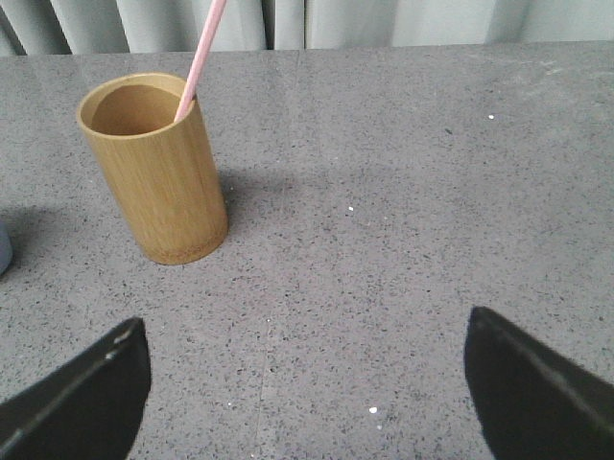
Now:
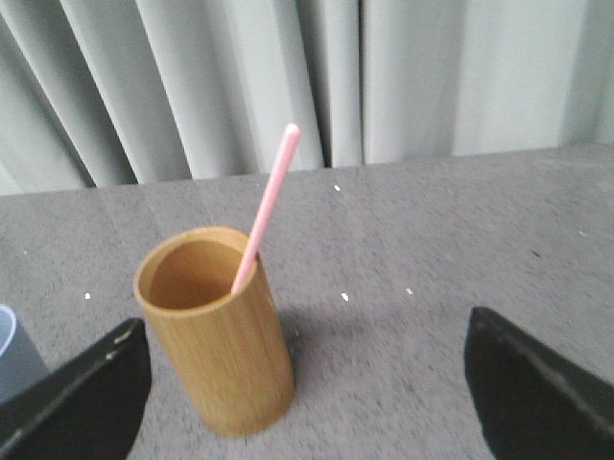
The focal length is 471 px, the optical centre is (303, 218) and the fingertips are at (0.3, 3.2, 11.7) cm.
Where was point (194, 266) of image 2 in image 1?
[133, 110]
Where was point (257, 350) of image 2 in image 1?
[194, 183]
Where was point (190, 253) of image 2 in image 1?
[129, 96]
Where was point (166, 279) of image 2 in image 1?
[107, 116]
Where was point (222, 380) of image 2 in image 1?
[161, 207]
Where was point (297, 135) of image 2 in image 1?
out of view
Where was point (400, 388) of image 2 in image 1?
[319, 229]
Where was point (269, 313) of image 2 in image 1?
[205, 155]
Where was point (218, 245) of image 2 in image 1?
[157, 91]
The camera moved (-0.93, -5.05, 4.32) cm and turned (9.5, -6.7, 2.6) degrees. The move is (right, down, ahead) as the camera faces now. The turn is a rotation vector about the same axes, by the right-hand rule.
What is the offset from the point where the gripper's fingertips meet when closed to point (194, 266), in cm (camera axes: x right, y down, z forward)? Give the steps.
Same point in image 1: (133, 110)
Lens distortion: small
Corrected for the turn = (133, 110) rotated by (-9.5, 6.7, -2.6) degrees = (193, 198)
Shift in y = 198 - 266 = -68 px
Pixels from centre = 198 - 218 = -20 px
Depth = (focal length · move down - pixels from centre · move ahead) / shift = (471 · (-5.05) - (-20) · 4.32) / (-68) = (-2378.55 - (-86.4)) / (-68) = -2292.15 / (-68) = 33.7 cm
Right of the camera = (x - centre x) · depth / focal length = (194 - 303) · 33.7 / 471 = -7.8 cm
Down from the camera = (y - centre y) · depth / focal length = (266 - 218) · 33.7 / 471 = 3.4 cm
From the fingertips = (right, down, depth) - fingertips = (-7.8, 3.4, 33.7) - (0.3, 3.2, 11.7) = (-8.1, 0.2, 22.0) cm
Between the fingers? no
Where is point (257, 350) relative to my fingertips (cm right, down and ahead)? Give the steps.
Same point in image 1: (194, 183)
Lens distortion: small
Corrected for the turn = (194, 183) rotated by (-9.5, 6.7, -2.6) degrees = (251, 265)
Shift in y = 265 - 350 = -85 px
Pixels from centre = 265 - 218 = 47 px
Depth = (focal length · move down - pixels from centre · move ahead) / shift = (471 · (-5.05) - 47 · 4.32) / (-85) = (-2378.55 - 203.04) / (-85) = -2581.59 / (-85) = 30.4 cm
Right of the camera = (x - centre x) · depth / focal length = (257 - 303) · 30.4 / 471 = -3.0 cm
Down from the camera = (y - centre y) · depth / focal length = (350 - 218) · 30.4 / 471 = 8.5 cm
From the fingertips = (right, down, depth) - fingertips = (-3.0, 8.5, 30.4) - (0.3, 3.2, 11.7) = (-3.3, 5.3, 18.7) cm
Between the fingers? no
